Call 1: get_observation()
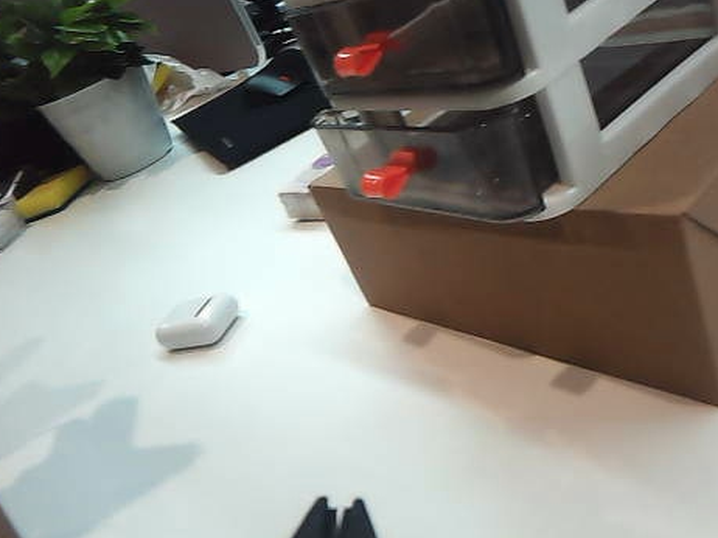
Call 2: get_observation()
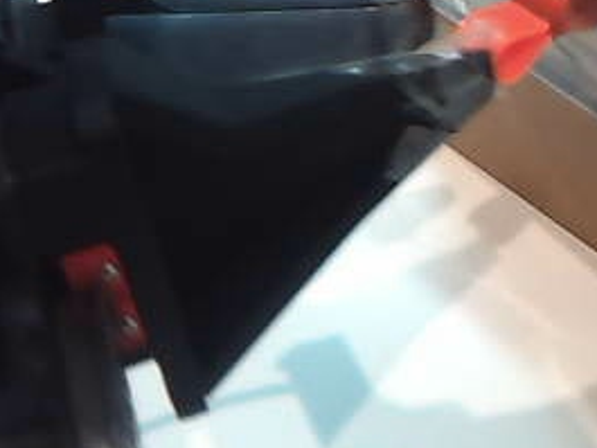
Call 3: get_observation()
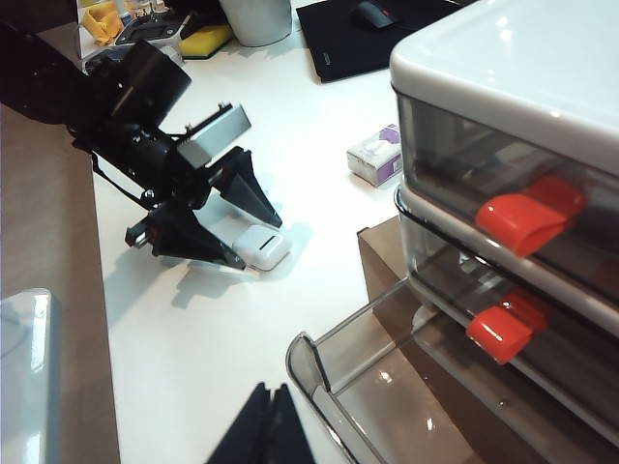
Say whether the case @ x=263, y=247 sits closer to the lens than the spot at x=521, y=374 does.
no
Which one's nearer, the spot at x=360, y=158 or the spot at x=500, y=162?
the spot at x=500, y=162
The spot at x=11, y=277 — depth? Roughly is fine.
1755 mm
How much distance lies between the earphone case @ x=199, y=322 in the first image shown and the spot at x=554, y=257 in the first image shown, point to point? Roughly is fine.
287 mm
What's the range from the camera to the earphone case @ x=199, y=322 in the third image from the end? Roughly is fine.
500 mm
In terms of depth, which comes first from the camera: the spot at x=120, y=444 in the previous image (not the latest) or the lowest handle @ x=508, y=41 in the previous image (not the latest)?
the spot at x=120, y=444 in the previous image (not the latest)
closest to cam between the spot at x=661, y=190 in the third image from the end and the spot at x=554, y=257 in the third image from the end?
the spot at x=661, y=190 in the third image from the end
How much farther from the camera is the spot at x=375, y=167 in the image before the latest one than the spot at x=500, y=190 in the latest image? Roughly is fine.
66 mm
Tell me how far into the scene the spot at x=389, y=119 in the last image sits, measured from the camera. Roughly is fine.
600 mm
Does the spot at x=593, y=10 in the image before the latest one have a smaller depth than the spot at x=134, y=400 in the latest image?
yes
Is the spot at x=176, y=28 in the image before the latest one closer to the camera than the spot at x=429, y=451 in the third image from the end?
yes
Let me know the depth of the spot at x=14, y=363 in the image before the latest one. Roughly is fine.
164 mm
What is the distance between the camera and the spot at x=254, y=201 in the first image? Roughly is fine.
733 mm
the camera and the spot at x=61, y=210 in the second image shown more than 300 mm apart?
no
